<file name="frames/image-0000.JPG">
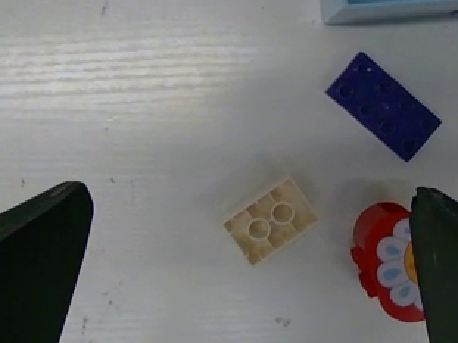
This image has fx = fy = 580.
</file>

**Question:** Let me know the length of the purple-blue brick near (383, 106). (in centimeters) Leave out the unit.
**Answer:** 6.2

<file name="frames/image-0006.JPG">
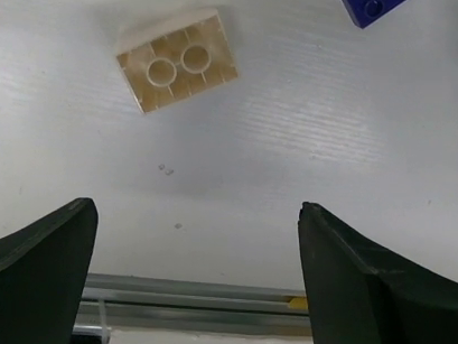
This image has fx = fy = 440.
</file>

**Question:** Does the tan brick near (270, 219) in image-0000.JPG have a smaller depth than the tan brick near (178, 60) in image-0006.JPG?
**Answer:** no

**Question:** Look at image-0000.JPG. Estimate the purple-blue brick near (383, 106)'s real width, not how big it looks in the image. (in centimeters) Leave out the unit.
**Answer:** 3.1

